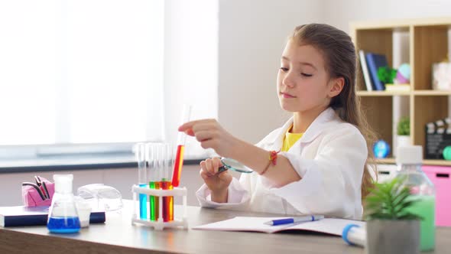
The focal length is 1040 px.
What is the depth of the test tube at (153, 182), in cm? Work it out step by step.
Edges: (154, 143), (153, 221)
Physical size ≈ 14.3 cm
Apparent size = √((154 − 153)² + (221 − 143)²) = 78 px
Depth = focal length × physical size / apparent size = 1040 × 14.3 / 78 = 190.7 cm
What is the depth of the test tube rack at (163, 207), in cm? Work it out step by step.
Edges: (132, 209), (186, 209)
Physical size ≈ 9.8 cm
Apparent size = 186 − 132 = 54 px
Depth = focal length × physical size / apparent size = 1040 × 9.8 / 54 = 188.7 cm
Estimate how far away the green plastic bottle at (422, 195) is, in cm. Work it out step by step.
Edges: (400, 145), (433, 250)
Physical size ≈ 16.9 cm
Apparent size = √((433 − 400)² + (250 − 145)²) = 110 px
Depth = focal length × physical size / apparent size = 1040 × 16.9 / 110 = 159.8 cm
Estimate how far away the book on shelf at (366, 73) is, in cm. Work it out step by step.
Edges: (360, 49), (370, 91)
Physical size ≈ 18.1 cm
Apparent size = √((370 − 360)² + (91 − 49)²) = 43 px
Depth = focal length × physical size / apparent size = 1040 × 18.1 / 43 = 437.8 cm
